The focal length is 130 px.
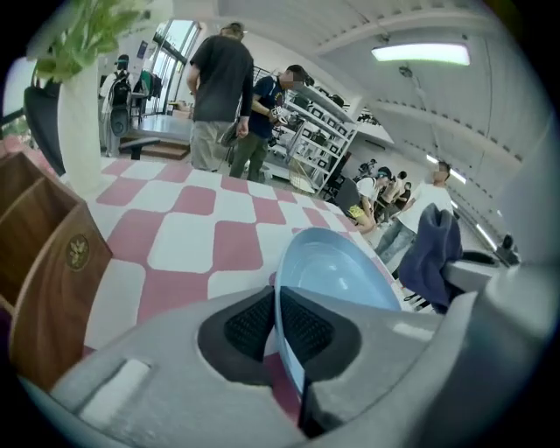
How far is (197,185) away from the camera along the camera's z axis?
0.24 metres

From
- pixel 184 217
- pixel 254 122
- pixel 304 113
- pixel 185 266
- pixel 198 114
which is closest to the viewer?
pixel 185 266

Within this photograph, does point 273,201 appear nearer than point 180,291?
No

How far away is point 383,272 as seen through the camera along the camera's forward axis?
0.27m

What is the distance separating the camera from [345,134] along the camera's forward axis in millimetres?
2395

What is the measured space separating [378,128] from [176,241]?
642.2 cm

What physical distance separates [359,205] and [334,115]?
2242 mm

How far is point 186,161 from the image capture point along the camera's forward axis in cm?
188.9

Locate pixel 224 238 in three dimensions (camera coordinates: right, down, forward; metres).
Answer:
(-0.072, 0.022, 0.176)

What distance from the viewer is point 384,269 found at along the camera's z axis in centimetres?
28.2

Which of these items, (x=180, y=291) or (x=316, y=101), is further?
(x=316, y=101)

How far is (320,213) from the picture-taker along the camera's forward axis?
0.37 meters

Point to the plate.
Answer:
[338, 276]

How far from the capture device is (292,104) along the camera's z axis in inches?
67.81

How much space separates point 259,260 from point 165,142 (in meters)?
3.04

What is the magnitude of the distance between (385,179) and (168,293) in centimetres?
227.7

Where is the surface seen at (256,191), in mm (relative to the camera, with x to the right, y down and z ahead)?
(-48, -76, 314)

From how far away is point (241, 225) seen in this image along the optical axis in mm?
208
